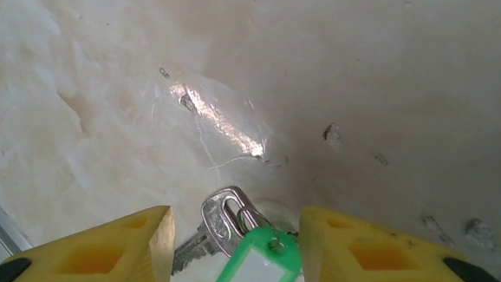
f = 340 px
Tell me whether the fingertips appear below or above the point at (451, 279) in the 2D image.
The fingertips appear above the point at (451, 279) in the 2D image.
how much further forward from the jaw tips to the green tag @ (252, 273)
Only counting the approach direction, the green tag @ (252, 273) is forward of the fingertip plane by 1.5 cm.
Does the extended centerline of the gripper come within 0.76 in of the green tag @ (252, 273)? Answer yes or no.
No
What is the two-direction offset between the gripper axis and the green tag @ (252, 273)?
In the end effector's frame, pointing the fingers straight at the green tag @ (252, 273) calls for a shift of 0.6 cm to the right and 4.1 cm down.
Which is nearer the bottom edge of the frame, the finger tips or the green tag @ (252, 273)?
The green tag @ (252, 273) is closer to the bottom edge than the finger tips.
